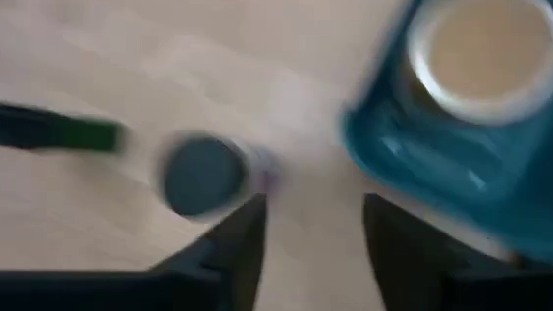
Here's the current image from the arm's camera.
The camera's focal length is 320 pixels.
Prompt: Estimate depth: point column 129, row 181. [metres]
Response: 0.297 m

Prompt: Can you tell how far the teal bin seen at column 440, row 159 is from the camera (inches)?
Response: 9.1 in

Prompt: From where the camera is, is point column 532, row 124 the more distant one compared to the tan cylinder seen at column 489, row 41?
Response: Yes

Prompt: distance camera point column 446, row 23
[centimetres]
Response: 13.4 cm

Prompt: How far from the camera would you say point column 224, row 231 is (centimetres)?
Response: 7.6 cm

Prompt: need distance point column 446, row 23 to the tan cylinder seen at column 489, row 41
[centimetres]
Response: 1.9 cm

